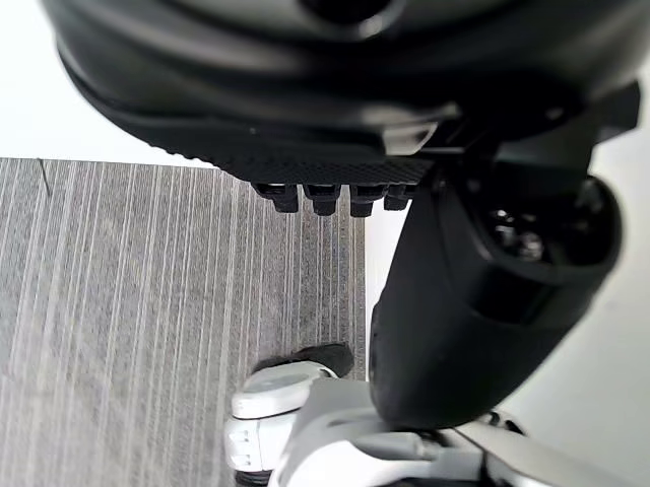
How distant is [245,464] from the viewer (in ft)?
0.881

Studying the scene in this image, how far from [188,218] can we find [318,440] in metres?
0.608

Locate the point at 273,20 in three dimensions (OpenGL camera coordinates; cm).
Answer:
(-0.8, 3.1, -3.9)

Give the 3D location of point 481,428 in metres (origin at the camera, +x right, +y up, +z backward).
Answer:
(0.047, -0.056, -0.099)

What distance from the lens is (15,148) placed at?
0.572 metres

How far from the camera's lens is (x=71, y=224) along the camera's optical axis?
22.69 inches

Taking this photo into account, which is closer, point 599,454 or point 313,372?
point 599,454

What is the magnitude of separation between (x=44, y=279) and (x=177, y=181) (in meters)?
0.300

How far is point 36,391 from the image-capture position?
518 mm

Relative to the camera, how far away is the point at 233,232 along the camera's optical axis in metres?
0.618

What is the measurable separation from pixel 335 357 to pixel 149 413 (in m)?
0.347

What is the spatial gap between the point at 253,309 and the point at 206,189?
270mm

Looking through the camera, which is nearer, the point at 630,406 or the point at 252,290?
the point at 630,406

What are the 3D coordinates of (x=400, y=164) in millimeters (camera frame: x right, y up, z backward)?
(13, 19, -62)

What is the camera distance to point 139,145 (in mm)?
568

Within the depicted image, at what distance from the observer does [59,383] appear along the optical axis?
52.7cm

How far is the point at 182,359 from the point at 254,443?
14.86 inches

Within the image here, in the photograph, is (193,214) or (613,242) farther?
(193,214)

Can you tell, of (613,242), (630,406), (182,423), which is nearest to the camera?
(613,242)

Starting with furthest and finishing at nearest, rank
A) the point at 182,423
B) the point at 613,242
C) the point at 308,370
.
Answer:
1. the point at 182,423
2. the point at 308,370
3. the point at 613,242

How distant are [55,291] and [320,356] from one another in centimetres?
50.5

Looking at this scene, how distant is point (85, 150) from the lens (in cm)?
58.5

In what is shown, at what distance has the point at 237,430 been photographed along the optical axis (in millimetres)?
273
